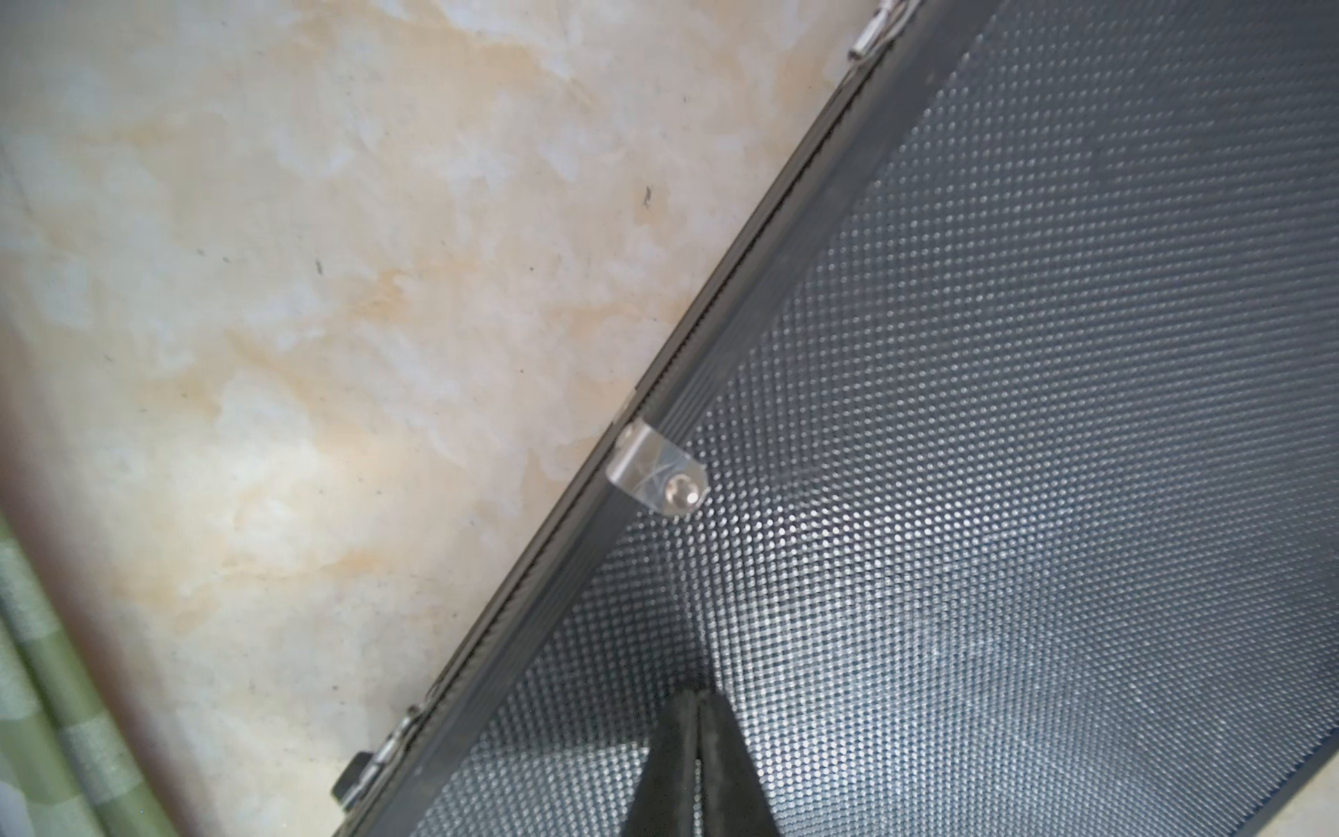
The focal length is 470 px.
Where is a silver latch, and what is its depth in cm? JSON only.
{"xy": [653, 469], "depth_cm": 8.9}
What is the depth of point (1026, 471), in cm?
10.2
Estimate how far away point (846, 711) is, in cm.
11.2
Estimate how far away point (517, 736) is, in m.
0.10
